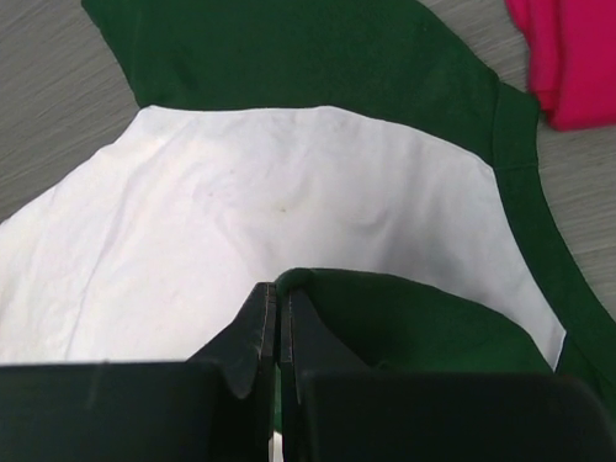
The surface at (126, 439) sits 31 mm from the camera.
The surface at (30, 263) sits 502 mm from the camera.
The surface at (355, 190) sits 357 mm from the camera.
